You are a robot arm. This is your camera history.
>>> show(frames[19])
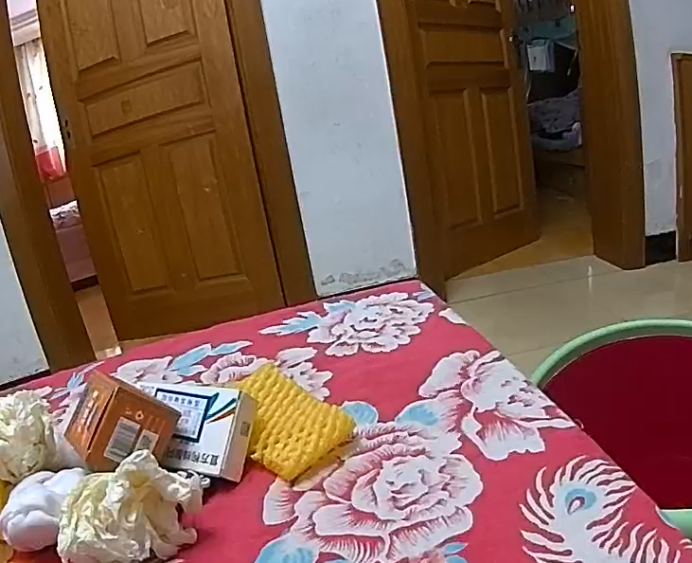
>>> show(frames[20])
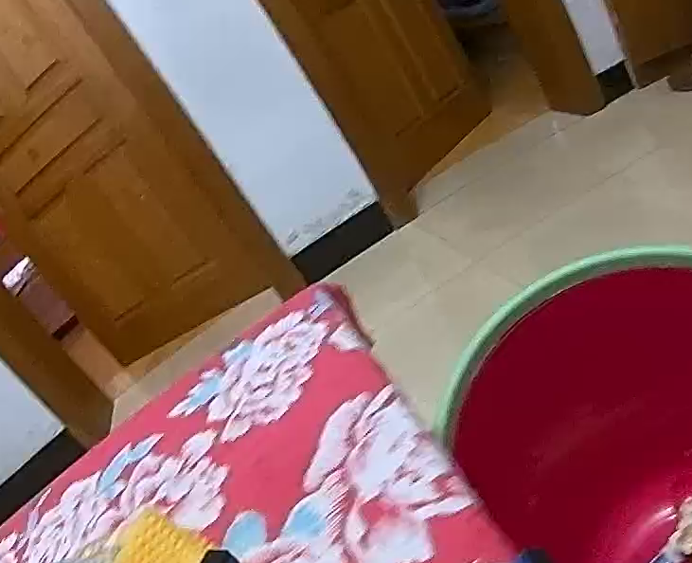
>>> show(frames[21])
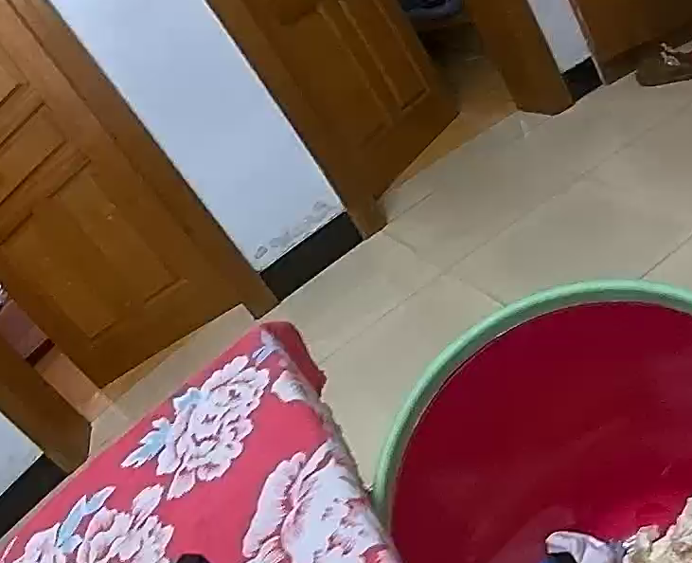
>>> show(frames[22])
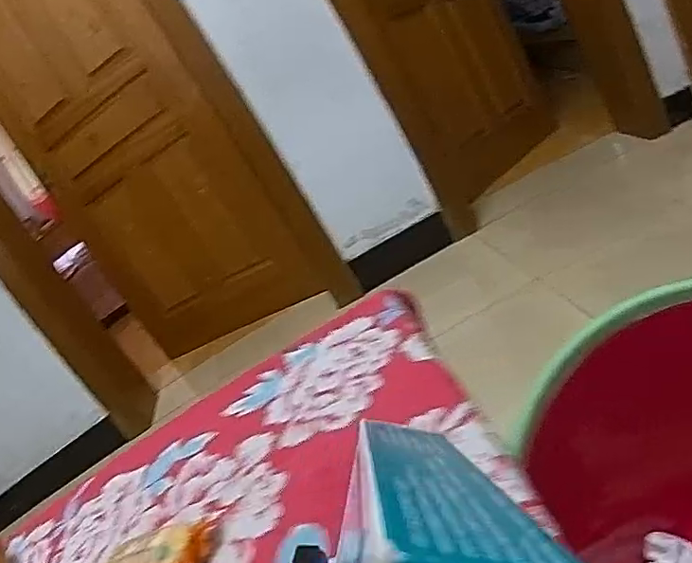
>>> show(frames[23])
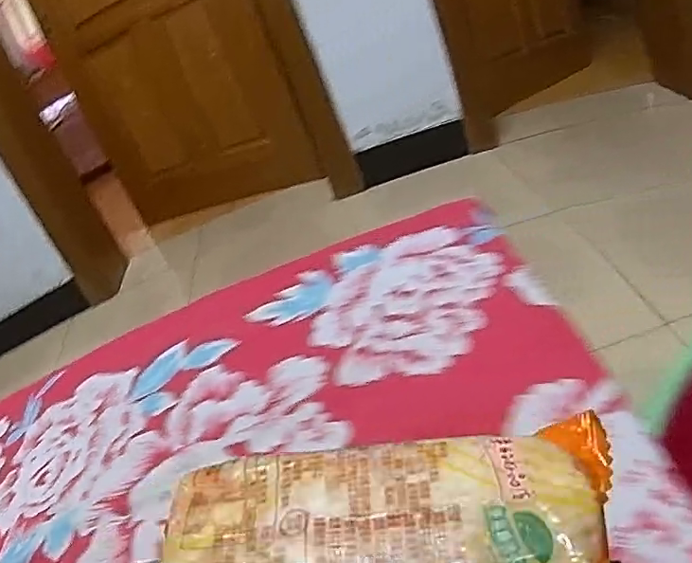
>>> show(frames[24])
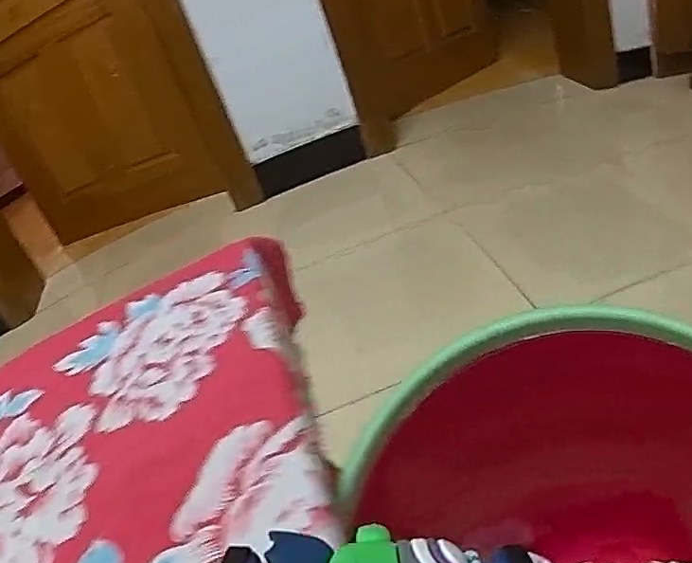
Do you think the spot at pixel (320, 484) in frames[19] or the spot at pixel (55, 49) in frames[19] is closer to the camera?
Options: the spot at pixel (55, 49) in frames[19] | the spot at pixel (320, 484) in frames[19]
the spot at pixel (320, 484) in frames[19]
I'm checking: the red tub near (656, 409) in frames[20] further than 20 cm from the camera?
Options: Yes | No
Yes
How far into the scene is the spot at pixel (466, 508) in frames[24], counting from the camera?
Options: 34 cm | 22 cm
34 cm
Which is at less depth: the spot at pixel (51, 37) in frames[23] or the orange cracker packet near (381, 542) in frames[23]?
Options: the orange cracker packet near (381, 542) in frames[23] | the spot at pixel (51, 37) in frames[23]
the orange cracker packet near (381, 542) in frames[23]
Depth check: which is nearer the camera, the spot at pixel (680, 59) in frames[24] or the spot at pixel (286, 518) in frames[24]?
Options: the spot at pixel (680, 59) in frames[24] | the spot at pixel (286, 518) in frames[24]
the spot at pixel (286, 518) in frames[24]
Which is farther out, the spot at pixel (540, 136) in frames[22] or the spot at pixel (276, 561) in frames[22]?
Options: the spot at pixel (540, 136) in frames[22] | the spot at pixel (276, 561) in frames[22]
the spot at pixel (540, 136) in frames[22]
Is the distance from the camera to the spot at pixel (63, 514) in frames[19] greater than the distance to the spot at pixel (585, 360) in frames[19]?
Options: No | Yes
No
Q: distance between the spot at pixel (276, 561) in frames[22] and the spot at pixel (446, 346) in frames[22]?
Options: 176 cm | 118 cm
118 cm
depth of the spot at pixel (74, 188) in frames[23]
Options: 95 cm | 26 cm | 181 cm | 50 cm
181 cm
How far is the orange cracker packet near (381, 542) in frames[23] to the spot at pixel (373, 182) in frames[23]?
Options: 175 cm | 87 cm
175 cm
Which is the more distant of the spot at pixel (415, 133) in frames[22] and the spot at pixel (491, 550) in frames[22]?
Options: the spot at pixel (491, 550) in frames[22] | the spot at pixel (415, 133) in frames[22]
the spot at pixel (415, 133) in frames[22]
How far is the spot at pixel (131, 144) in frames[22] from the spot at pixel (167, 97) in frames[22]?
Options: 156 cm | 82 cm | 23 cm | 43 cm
23 cm
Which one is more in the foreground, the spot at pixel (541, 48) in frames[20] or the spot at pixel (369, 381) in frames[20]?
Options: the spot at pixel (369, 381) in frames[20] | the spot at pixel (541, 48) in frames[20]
the spot at pixel (369, 381) in frames[20]
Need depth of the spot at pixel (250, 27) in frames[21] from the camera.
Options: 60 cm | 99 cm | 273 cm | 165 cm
165 cm
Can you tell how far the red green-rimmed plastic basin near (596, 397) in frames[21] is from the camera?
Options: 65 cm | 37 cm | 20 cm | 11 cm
37 cm
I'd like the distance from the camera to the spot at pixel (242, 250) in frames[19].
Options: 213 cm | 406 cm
213 cm
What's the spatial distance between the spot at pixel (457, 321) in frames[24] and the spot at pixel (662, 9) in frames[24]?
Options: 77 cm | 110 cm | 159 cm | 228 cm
159 cm
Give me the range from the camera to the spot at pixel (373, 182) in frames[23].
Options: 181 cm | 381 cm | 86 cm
181 cm
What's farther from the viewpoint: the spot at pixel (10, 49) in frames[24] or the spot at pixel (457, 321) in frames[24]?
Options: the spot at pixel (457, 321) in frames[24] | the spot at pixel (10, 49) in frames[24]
the spot at pixel (10, 49) in frames[24]
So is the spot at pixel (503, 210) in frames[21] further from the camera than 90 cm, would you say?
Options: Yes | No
Yes
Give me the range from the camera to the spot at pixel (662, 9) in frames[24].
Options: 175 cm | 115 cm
175 cm
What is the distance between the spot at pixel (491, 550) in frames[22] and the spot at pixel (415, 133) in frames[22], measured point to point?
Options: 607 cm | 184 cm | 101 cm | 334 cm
184 cm
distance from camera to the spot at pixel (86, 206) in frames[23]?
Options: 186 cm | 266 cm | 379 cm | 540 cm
186 cm
